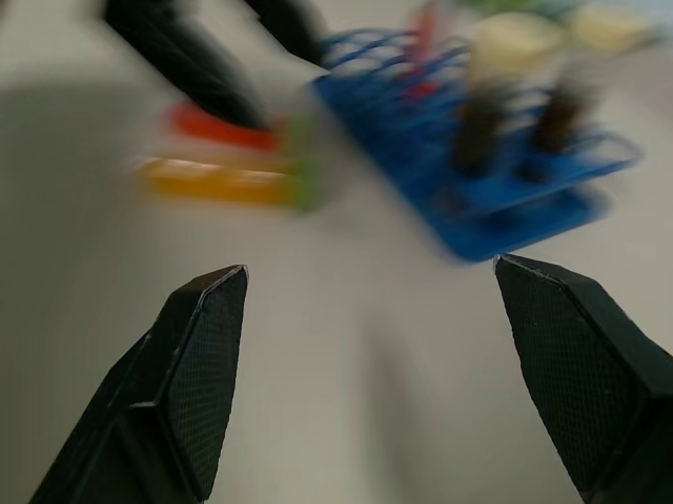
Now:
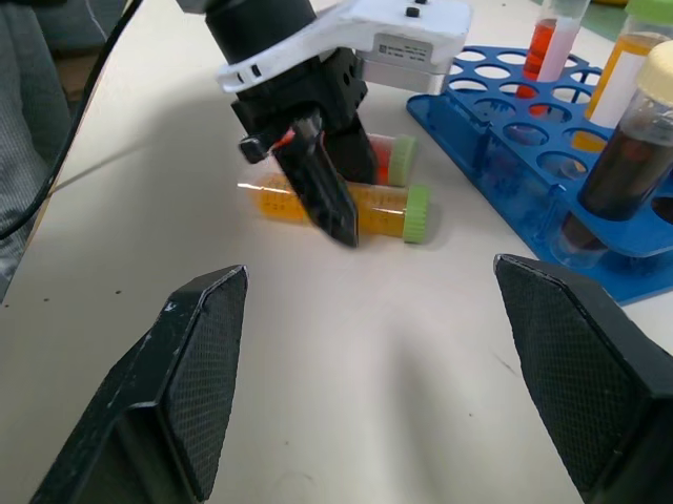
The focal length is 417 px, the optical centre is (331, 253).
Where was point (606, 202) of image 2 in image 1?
[471, 162]
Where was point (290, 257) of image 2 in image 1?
[189, 226]
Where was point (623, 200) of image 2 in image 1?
[484, 160]
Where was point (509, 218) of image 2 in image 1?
[398, 184]
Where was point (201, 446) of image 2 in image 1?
on the gripper
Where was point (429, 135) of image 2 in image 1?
[331, 112]
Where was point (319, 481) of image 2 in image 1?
hidden
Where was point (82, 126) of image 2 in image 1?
out of view
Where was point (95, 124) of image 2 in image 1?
out of view
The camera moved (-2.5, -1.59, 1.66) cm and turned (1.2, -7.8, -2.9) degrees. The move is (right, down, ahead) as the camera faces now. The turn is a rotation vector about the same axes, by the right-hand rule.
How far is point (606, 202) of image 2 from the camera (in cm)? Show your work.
In image 1: (471, 162)
Lens distortion: small
Corrected for the turn = (471, 162) rotated by (-1.2, 7.8, 2.9) degrees = (541, 175)
Shift in x = 541 - 606 = -65 px
Pixels from centre = 541 - 331 = 210 px
Depth = (focal length × move right - pixels from centre × move ahead) / shift = (417 × (-2.5) - 210 × 1.66) / (-65) = (-1042.5 - 348.6) / (-65) = -1391.1 / (-65) = 21.4 cm
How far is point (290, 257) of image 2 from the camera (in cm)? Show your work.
In image 1: (189, 226)
Lens distortion: small
Corrected for the turn = (189, 226) rotated by (-1.2, 7.8, 2.9) degrees = (251, 230)
Shift in x = 251 - 290 = -39 px
Pixels from centre = 251 - 331 = -80 px
Depth = (focal length × move right - pixels from centre × move ahead) / shift = (417 × (-2.5) - (-80) × 1.66) / (-39) = (-1042.5 - (-132.8)) / (-39) = -909.7 / (-39) = 23.3 cm
